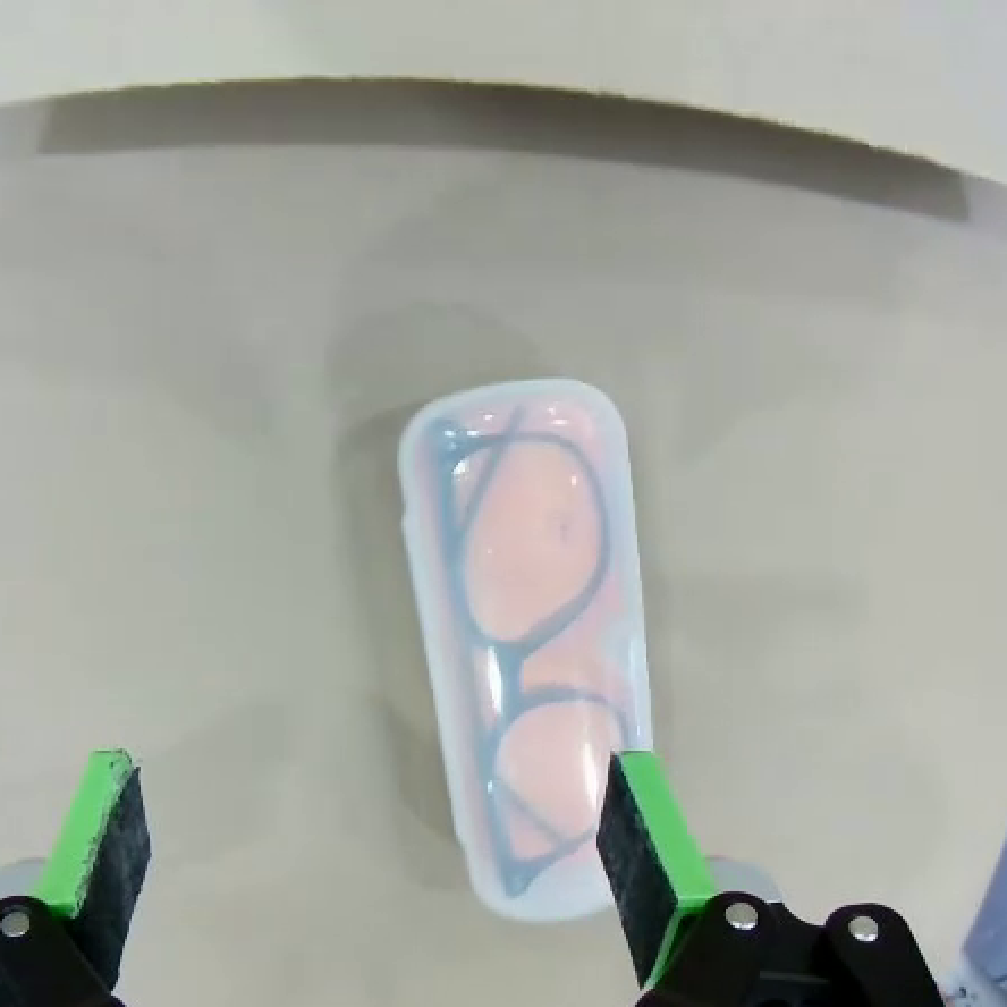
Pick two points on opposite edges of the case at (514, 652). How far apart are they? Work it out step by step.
True size ≈ 6.9 cm
Edges: (427, 662), (646, 639)
Size in pixels = √((646 − 427)² + (662 − 639)²) = 220 px
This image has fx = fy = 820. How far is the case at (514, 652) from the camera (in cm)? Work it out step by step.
Distance = focal length × true size / size in pixels = 820 × 6.9 / 220 = 25.7 cm
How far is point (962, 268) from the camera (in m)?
0.23
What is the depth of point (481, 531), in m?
0.24
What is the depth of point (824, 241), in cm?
22.5
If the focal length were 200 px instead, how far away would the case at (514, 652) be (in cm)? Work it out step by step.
Distance = focal length × true size / size in pixels = 200 × 6.9 / 220 = 6.3 cm
